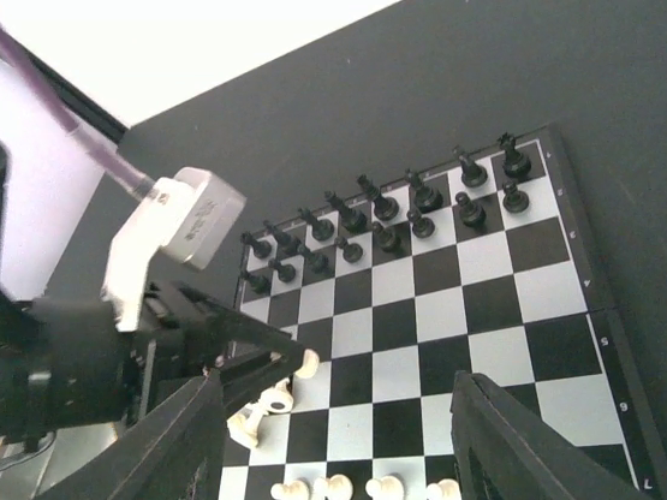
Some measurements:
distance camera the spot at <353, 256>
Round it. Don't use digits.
Fourteen inches.
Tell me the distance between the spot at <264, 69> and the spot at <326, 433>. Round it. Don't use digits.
Twenty inches.
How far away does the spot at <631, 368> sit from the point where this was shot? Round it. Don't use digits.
Nine inches.
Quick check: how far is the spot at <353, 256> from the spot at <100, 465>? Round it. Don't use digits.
Twelve inches.
